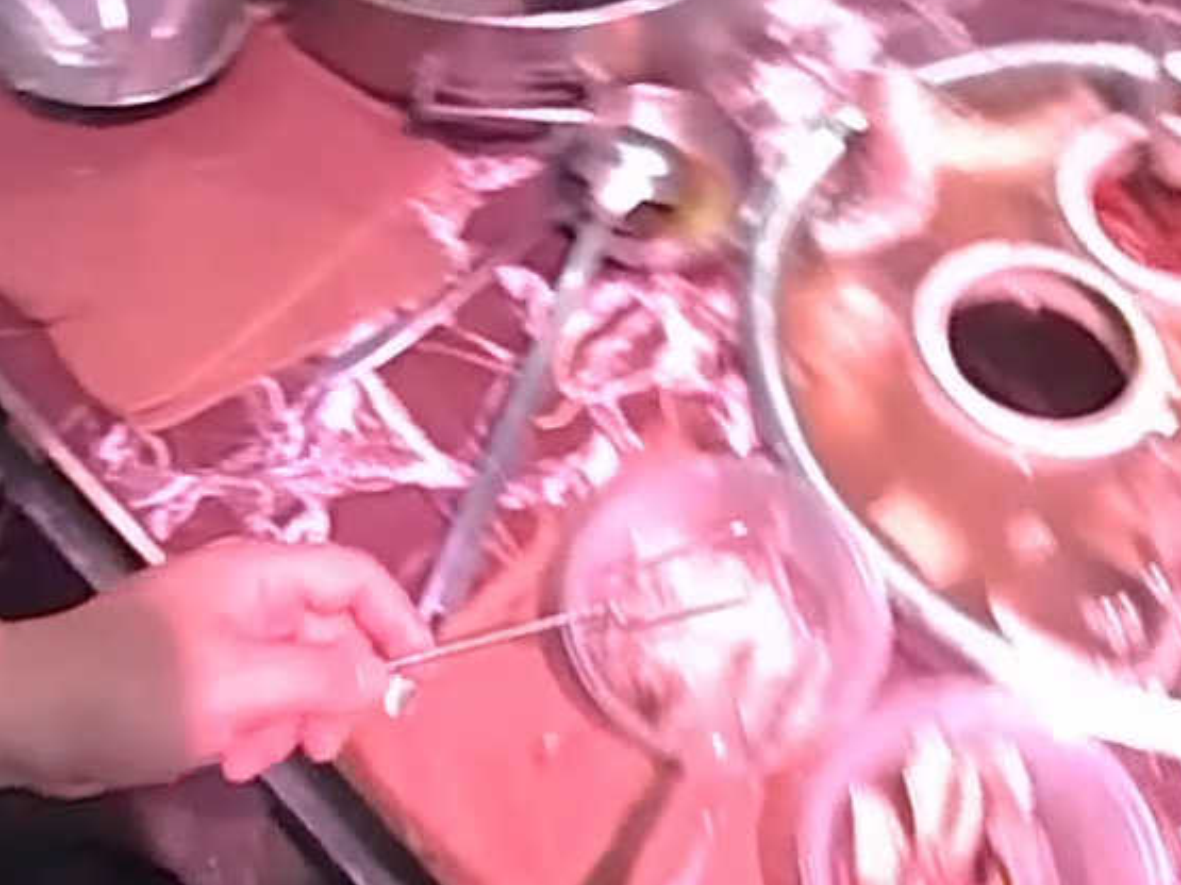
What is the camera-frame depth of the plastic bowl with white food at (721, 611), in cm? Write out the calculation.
Opposite edges: (557, 611), (890, 611)
Physical size across the line of sight ≈ 14.9 cm
Apparent size = 890 − 557 = 333 px
Focal length ≈ 1450 px
Distance = focal length × physical size / apparent size = 1450 × 14.9 / 333 = 64.9 cm
